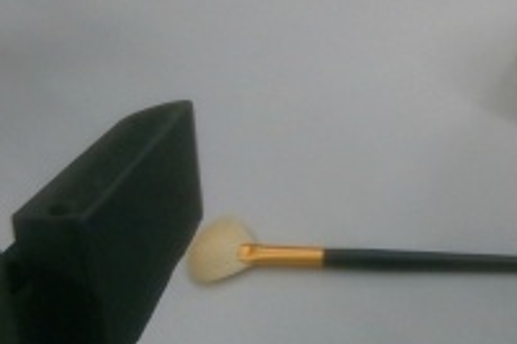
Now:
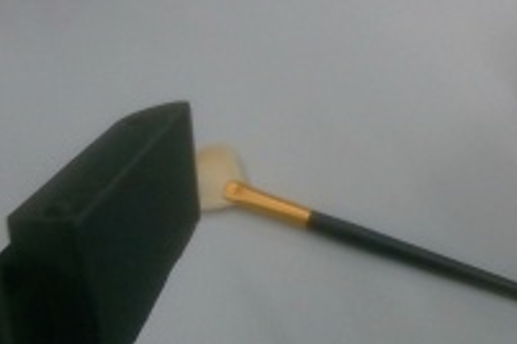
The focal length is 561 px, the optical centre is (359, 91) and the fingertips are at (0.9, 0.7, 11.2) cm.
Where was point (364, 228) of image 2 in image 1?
[376, 250]
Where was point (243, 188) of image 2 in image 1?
[255, 248]
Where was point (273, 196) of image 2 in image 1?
[285, 246]
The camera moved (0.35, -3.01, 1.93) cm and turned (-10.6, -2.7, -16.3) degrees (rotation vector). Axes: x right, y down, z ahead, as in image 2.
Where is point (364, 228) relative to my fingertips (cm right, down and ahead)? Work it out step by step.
Same point in image 1: (376, 250)
Lens distortion: small
Without the rotation = (376, 250) rotated by (10.6, 2.7, 16.3) degrees = (372, 146)
Parallax in y = 146 - 228 = -82 px
Pixels from centre = 146 - 91 = 55 px
Depth = (focal length * move down - pixels from centre * move ahead) / parallax = (561 * (-3.01) - 55 * 1.93) / (-82) = (-1688.61 - 106.15) / (-82) = -1794.76 / (-82) = 21.9 cm
Right of the camera = (x - centre x) * depth / focal length = (364 - 359) * 21.9 / 561 = 0.2 cm
Down from the camera = (y - centre y) * depth / focal length = (228 - 91) * 21.9 / 561 = 5.3 cm
Offset = (right, down, depth) - fingertips = (0.2, 5.3, 21.9) - (0.9, 0.7, 11.2) = (-0.7, 4.6, 10.7) cm
Between the fingers? no
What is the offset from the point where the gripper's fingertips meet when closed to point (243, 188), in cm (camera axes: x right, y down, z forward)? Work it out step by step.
Same point in image 1: (255, 248)
Lens distortion: small
Without the rotation = (255, 248) rotated by (10.6, 2.7, 16.3) degrees = (260, 111)
Parallax in y = 111 - 188 = -77 px
Pixels from centre = 111 - 91 = 20 px
Depth = (focal length * move down - pixels from centre * move ahead) / parallax = (561 * (-3.01) - 20 * 1.93) / (-77) = (-1688.61 - 38.6) / (-77) = -1727.21 / (-77) = 22.4 cm
Right of the camera = (x - centre x) * depth / focal length = (243 - 359) * 22.4 / 561 = -4.6 cm
Down from the camera = (y - centre y) * depth / focal length = (188 - 91) * 22.4 / 561 = 3.9 cm
Offset = (right, down, depth) - fingertips = (-4.6, 3.9, 22.4) - (0.9, 0.7, 11.2) = (-5.5, 3.2, 11.2) cm
Between the fingers? no
